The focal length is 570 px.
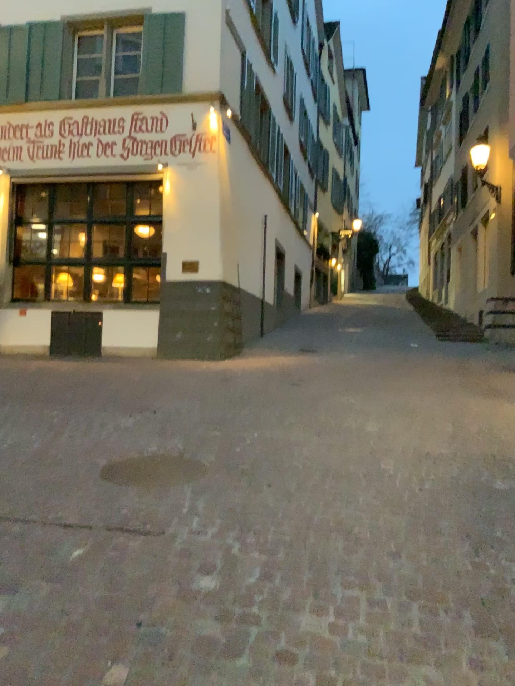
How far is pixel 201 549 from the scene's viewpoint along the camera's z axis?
2723 mm

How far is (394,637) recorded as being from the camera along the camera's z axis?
209 centimetres

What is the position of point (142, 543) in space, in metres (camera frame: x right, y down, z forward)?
(-0.55, 1.01, 2.76)

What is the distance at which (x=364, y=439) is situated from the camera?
4887 millimetres

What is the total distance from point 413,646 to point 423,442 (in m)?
3.04

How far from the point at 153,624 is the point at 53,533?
3.10 feet

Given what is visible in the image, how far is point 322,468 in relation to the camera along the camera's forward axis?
13.2 feet

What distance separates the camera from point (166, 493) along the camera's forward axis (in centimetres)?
345

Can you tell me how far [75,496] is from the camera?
336 cm

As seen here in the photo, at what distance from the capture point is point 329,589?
239cm

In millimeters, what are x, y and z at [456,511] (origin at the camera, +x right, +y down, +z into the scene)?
(1164, 1030, 3326)

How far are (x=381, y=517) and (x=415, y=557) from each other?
478 millimetres

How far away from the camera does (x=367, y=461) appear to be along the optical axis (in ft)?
14.1

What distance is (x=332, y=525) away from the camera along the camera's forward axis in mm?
3053

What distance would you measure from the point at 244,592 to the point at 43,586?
2.72ft

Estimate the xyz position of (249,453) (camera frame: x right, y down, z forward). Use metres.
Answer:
(-0.05, 0.89, 4.32)
